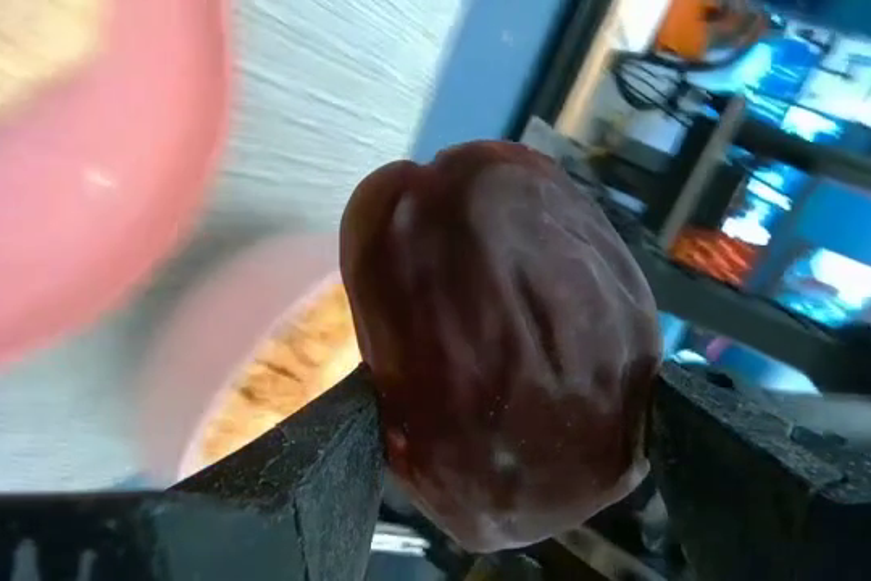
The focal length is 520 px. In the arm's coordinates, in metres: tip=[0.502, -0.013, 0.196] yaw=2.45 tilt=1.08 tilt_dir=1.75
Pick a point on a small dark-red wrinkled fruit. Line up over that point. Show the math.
Small dark-red wrinkled fruit: pixel (502, 304)
Spot straight below the gripper: (38, 93)
Gap right in the picture ≈ -0.003 m
Gap up in the picture ≈ 0.032 m (measured in the arm's xy plane; from this camera angle, the point appears below the landing spot)
Picture right, in the arm's axes = (cos(yaw), sin(yaw)) = (cos(2.45), sin(2.45)) = (-0.770, 0.638)
Picture up, in the arm's axes = (-sin(yaw), cos(yaw)) = (-0.638, -0.770)
Move = gap right × picture right + gap up × picture up = -0.003 × (-0.770, 0.638) + 0.032 × (-0.638, -0.770) = (-0.018, -0.027) m
New position = tip + move = (0.502, -0.013) + (-0.018, -0.027) = (0.484, -0.040) m
Length of the move = √((-0.018)² + (-0.027)²) = 0.032 m
Lined up before the move (within 0.02 m)? 0.032 ≥ 0.02, so no
